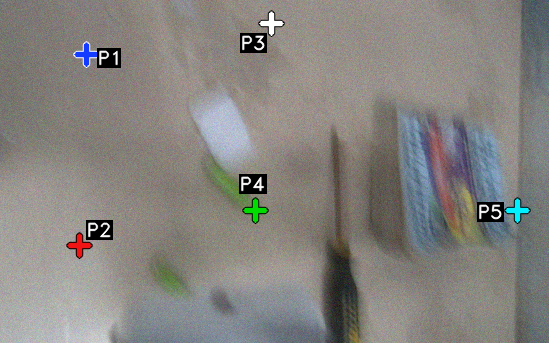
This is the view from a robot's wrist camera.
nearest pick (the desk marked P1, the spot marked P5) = the desk marked P1
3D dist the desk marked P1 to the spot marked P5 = 0.609 m
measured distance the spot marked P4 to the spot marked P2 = 0.130 m
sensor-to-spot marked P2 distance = 0.171 m
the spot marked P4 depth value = 0.248 m
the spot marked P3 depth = 0.256 m
